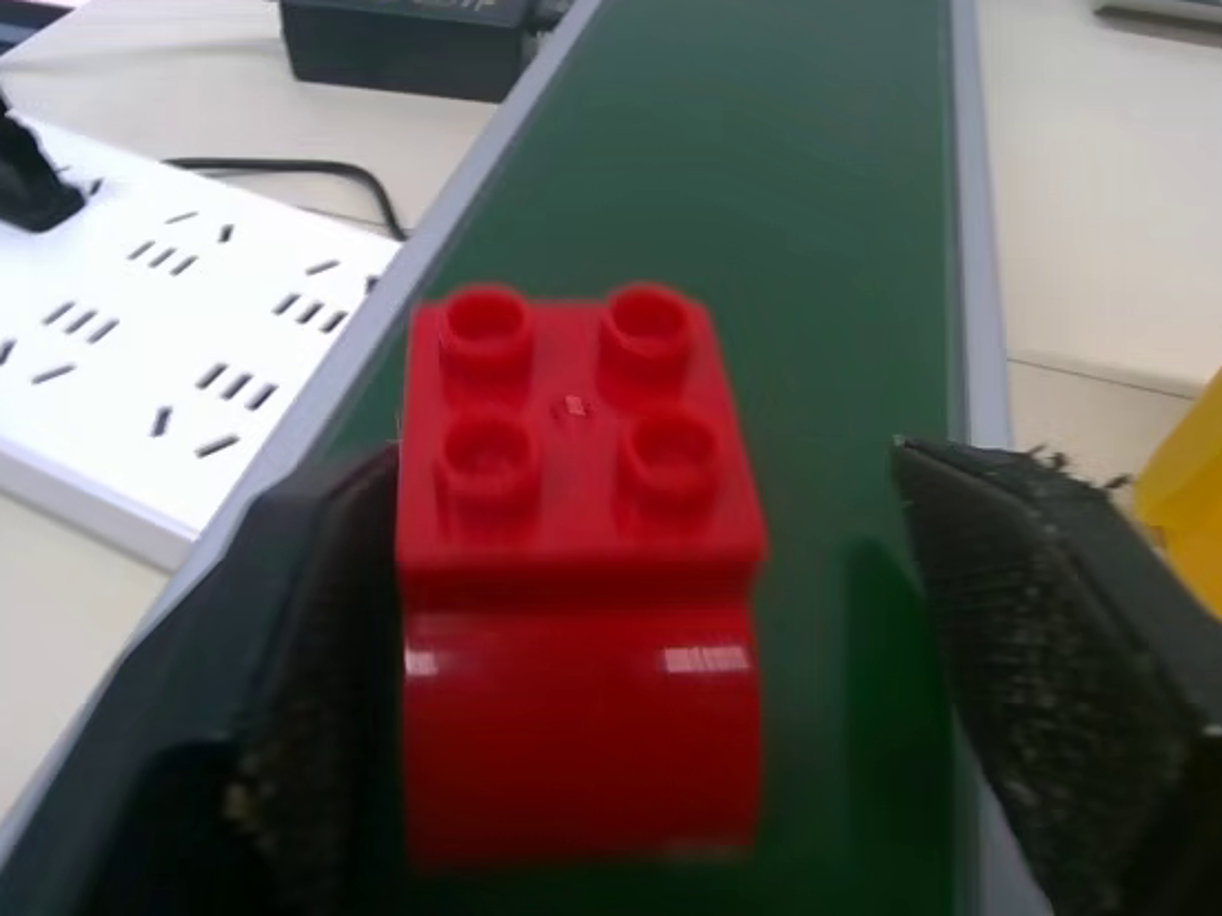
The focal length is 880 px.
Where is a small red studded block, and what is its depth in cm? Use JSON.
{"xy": [575, 540], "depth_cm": 7.7}
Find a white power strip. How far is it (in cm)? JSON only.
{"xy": [69, 329], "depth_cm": 18.6}
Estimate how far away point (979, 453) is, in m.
0.095
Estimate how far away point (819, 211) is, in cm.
15.4
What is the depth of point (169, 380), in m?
0.177
